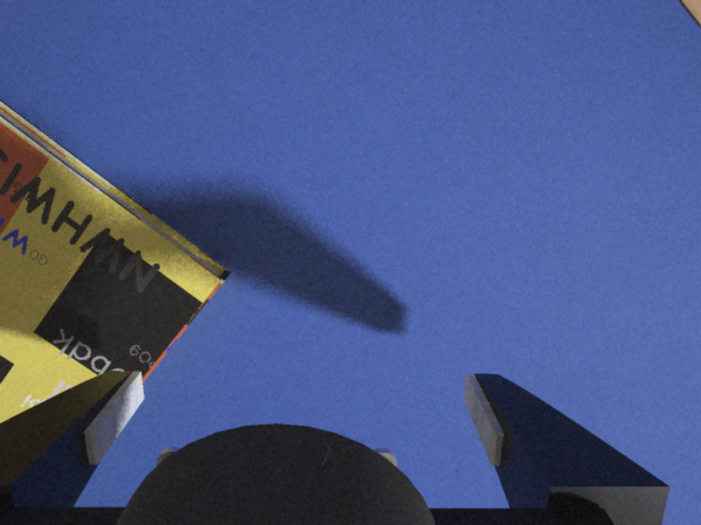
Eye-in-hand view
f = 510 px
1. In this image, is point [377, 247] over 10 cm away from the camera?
Yes.
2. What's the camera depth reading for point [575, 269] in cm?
16 cm.
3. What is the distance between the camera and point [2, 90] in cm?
14 cm.
